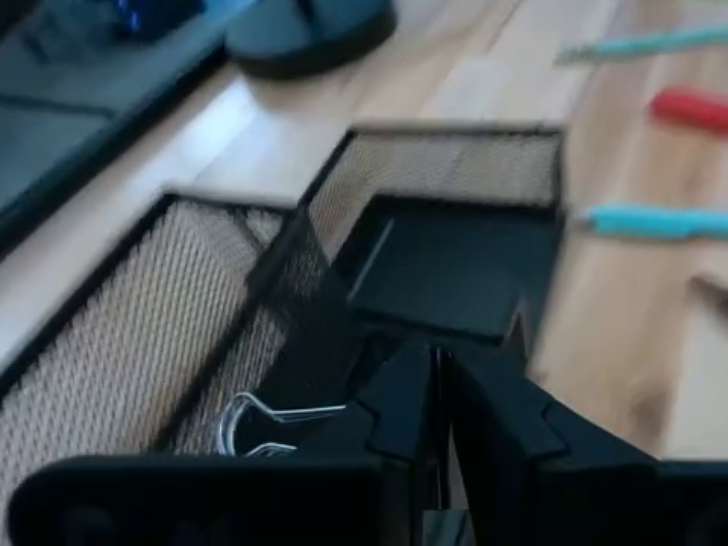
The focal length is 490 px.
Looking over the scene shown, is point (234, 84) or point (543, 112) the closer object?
point (543, 112)

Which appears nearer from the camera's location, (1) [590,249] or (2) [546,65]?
(1) [590,249]

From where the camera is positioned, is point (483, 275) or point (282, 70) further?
point (282, 70)

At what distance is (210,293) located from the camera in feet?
0.89

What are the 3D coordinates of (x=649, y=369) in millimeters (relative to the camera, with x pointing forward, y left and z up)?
(176, -107, -36)

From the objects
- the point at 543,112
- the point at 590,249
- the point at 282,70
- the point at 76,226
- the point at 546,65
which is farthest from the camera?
the point at 282,70

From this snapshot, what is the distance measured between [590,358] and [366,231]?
5.18 inches

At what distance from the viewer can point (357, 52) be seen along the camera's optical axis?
1.294 ft

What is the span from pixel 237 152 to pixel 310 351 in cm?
19.1

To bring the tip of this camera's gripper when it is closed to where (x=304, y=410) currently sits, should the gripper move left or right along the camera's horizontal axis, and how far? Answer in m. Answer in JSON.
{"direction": "left", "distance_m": 0.042}

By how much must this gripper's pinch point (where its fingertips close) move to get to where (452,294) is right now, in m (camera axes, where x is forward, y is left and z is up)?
(0.114, -0.023, 0.010)

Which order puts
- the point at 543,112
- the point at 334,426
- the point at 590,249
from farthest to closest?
the point at 543,112
the point at 590,249
the point at 334,426

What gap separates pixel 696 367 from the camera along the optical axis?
0.563ft

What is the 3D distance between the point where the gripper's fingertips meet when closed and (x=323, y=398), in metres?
0.11

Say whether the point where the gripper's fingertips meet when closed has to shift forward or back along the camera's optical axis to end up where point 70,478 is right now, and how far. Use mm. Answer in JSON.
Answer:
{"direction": "back", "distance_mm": 72}

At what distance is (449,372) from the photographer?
0.316ft

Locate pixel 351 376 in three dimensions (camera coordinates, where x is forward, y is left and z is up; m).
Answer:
(0.211, 0.005, -0.045)

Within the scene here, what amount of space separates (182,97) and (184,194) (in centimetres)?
15.1

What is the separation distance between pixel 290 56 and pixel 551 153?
228 millimetres

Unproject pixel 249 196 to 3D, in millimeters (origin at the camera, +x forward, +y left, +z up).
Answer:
(315, 71, 48)

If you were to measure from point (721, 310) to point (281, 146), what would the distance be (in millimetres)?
277

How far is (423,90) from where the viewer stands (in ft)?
1.13

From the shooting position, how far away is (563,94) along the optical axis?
0.980 feet

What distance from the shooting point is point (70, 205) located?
0.37 m

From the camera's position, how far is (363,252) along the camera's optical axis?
0.26m

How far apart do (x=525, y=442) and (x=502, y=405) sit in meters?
0.01

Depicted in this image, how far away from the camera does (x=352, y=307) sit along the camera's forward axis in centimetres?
23.6
